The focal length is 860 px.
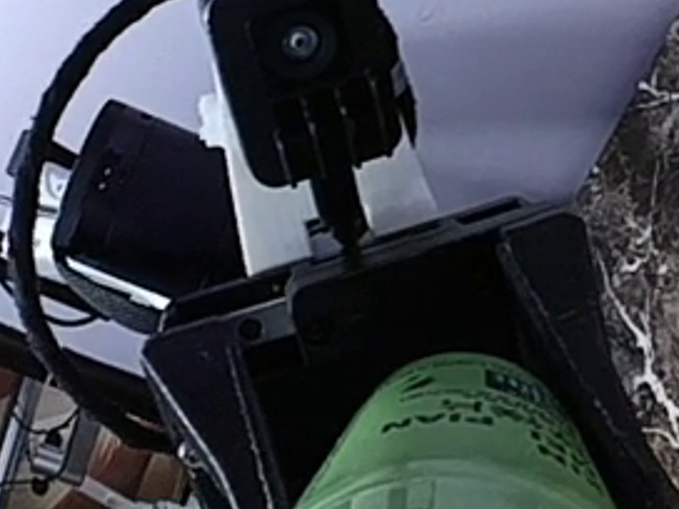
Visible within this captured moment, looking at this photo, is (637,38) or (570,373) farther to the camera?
(637,38)

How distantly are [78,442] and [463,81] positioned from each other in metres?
0.629

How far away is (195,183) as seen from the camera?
26.9 centimetres

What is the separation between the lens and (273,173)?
18.7cm

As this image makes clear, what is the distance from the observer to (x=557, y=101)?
0.745 m

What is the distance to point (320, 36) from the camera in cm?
17.4

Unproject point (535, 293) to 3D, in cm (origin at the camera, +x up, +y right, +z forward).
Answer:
(-0.8, 4.0, 17.3)

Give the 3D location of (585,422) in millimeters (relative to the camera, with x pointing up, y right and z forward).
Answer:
(-31, 44, 149)

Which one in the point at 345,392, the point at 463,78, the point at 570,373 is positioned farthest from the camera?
the point at 463,78

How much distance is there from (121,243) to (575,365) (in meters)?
0.158

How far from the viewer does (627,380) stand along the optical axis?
1.902ft

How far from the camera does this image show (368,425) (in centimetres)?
12.5

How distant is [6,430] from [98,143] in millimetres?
794

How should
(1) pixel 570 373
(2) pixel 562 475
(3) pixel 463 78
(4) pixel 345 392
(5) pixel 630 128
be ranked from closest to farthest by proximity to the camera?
(2) pixel 562 475
(1) pixel 570 373
(4) pixel 345 392
(5) pixel 630 128
(3) pixel 463 78

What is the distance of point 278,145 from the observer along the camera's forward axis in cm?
18.4

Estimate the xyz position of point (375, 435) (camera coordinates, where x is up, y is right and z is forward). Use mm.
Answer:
(-24, 5, 114)

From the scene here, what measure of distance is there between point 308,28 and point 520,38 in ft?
1.921

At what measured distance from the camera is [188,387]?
0.176 meters

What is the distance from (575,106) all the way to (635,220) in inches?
6.20

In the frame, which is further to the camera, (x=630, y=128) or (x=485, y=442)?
(x=630, y=128)

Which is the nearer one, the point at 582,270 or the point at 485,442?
the point at 485,442

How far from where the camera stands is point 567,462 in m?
0.105
